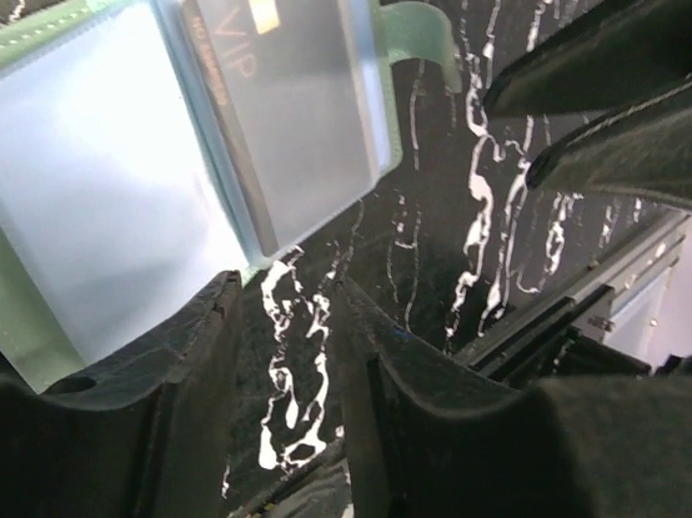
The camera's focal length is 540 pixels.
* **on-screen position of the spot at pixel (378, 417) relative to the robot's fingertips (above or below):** below
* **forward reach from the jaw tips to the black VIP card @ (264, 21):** 2.4 inches
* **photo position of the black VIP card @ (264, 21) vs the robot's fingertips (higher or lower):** higher
